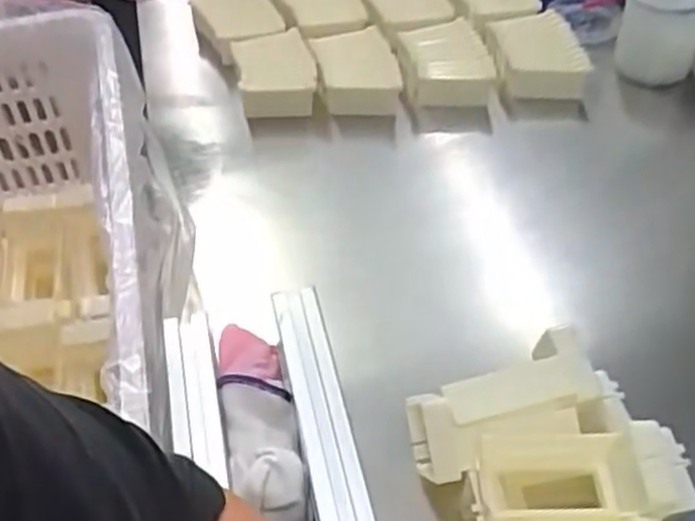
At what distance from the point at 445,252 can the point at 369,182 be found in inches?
7.19

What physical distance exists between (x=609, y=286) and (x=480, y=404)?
2.438 feet

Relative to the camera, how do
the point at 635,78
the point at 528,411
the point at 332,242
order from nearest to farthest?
the point at 528,411
the point at 635,78
the point at 332,242

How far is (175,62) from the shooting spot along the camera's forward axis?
1.113 metres

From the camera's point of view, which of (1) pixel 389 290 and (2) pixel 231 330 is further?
(1) pixel 389 290

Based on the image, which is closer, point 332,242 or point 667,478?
point 667,478

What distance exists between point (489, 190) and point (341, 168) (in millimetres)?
190

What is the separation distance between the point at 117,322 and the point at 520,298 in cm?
76.8

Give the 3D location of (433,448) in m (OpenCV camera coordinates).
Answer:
(0.055, 0.123, 0.528)

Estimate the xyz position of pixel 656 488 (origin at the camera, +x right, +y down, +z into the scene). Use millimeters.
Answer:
(171, 127, 461)

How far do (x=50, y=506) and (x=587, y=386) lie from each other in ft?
1.225

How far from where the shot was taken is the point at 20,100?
0.801 meters

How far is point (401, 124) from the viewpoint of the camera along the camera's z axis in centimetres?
89.0

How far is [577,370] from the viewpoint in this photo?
530mm

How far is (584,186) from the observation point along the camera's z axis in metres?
1.026

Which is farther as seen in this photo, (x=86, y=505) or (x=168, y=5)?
(x=168, y=5)

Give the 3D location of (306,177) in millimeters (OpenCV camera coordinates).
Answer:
(-51, -100, 958)

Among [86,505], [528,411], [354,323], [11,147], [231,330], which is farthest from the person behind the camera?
[354,323]

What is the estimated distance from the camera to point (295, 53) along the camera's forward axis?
0.919m

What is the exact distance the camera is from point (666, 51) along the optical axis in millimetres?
895

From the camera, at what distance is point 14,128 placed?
0.822 m

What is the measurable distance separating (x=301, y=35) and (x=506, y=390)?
564mm

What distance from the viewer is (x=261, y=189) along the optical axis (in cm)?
98.5
